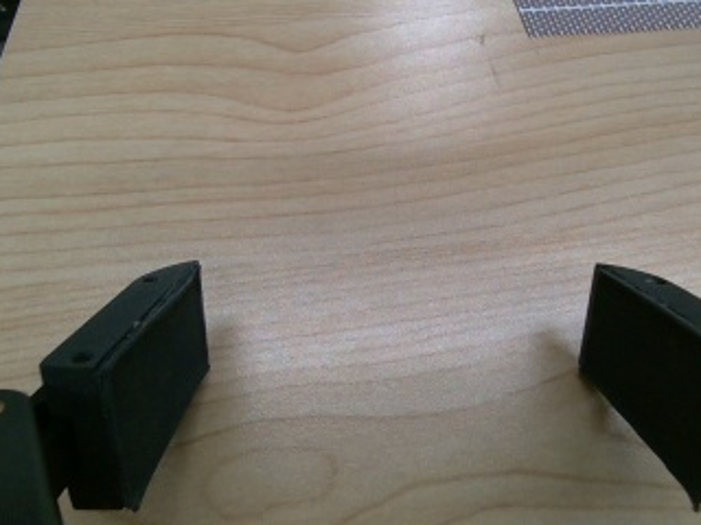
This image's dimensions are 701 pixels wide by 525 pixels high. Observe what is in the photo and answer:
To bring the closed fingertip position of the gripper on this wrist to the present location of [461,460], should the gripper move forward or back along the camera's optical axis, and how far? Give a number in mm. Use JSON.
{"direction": "back", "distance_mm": 21}

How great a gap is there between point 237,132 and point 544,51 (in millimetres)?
97

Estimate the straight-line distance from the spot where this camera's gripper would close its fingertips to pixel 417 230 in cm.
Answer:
1.6

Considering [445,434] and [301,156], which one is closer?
[445,434]

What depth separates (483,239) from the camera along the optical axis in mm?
115

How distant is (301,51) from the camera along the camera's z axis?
0.146 metres

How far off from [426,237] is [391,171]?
0.070 ft

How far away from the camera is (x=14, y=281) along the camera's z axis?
0.359ft

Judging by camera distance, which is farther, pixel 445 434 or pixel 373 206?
pixel 373 206

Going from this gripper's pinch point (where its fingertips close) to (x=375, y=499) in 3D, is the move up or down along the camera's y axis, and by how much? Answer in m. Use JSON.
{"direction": "down", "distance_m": 0.038}

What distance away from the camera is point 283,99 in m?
0.136

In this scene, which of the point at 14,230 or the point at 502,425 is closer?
the point at 502,425

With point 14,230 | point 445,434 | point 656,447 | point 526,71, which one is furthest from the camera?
point 526,71

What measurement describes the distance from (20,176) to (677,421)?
152 mm

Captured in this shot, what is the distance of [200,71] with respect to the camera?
14.2 centimetres

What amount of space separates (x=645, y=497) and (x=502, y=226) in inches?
2.48

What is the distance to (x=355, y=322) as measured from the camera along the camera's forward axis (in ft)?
0.345

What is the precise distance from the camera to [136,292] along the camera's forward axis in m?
0.076

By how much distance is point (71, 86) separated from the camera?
0.138m

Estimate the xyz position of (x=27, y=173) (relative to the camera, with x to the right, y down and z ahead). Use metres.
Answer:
(-0.085, -0.023, 0.123)

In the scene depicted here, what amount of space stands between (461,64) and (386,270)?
74 mm

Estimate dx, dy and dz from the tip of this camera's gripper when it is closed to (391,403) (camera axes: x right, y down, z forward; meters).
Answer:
(-0.002, 0.022, -0.016)

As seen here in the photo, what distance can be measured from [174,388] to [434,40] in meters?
0.128

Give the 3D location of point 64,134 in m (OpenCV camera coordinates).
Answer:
(-0.079, -0.035, 0.130)

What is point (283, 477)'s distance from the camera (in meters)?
0.091

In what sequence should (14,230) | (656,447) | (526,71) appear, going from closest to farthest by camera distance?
(656,447) < (14,230) < (526,71)

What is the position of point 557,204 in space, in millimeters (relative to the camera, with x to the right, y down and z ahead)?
(52, -15, 120)
